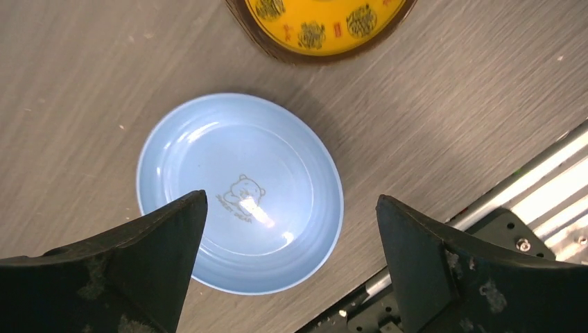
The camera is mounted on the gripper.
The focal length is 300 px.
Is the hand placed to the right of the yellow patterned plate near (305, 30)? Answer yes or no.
no
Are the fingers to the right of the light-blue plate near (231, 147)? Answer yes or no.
yes
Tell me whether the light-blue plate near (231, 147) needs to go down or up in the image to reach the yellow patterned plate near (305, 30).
up
